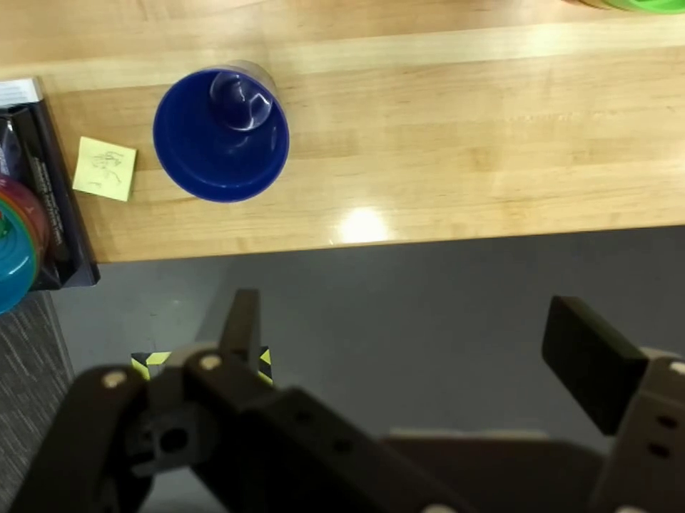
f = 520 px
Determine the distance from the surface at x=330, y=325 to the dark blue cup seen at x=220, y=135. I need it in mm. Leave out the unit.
1351
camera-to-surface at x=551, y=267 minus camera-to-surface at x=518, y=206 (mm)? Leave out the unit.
1164
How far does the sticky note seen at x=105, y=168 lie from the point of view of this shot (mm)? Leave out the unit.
480
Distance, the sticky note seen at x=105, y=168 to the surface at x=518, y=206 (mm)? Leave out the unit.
408
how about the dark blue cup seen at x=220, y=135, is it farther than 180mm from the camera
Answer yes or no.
Yes.
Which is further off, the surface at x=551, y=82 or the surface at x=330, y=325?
surface at x=330, y=325
